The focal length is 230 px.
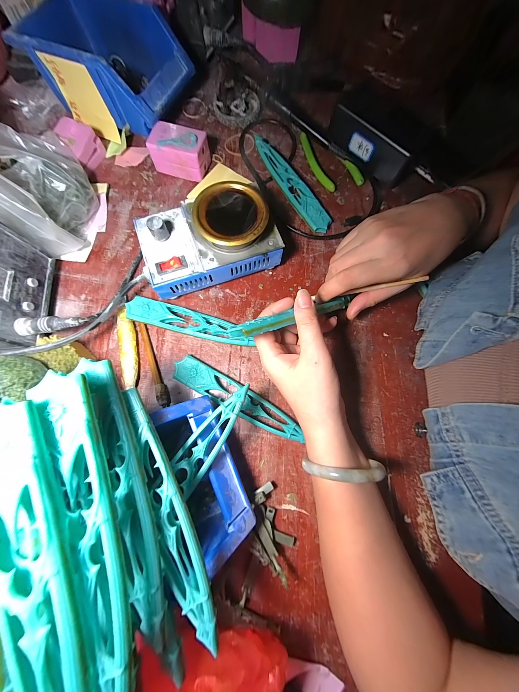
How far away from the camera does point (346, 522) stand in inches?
7.27

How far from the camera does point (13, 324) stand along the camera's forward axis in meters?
0.225

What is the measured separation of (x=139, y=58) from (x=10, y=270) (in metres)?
0.358

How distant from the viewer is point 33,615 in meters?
0.097

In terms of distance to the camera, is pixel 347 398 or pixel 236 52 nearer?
pixel 347 398

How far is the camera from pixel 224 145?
345mm

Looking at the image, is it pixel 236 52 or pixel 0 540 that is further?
pixel 236 52

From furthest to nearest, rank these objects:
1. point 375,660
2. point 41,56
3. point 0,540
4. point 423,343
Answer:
point 41,56, point 423,343, point 375,660, point 0,540

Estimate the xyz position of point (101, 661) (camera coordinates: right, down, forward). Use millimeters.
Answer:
(-72, 144, 104)

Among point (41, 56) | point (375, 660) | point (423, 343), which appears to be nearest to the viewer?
point (375, 660)

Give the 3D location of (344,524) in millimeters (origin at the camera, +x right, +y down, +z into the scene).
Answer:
(68, 144, 185)

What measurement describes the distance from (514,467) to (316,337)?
0.522ft

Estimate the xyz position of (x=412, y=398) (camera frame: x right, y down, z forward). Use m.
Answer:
(0.178, 0.061, 0.267)

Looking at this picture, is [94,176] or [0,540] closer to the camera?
[0,540]

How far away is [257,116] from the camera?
1.147 ft

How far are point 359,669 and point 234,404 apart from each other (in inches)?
8.27

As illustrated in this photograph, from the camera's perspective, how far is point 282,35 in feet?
1.205

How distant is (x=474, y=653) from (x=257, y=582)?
0.544ft

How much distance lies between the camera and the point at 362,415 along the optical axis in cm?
26.1

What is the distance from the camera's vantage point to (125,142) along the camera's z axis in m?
0.321

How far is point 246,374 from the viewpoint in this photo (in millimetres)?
267

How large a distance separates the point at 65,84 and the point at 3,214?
8.50 inches

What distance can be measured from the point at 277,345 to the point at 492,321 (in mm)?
171
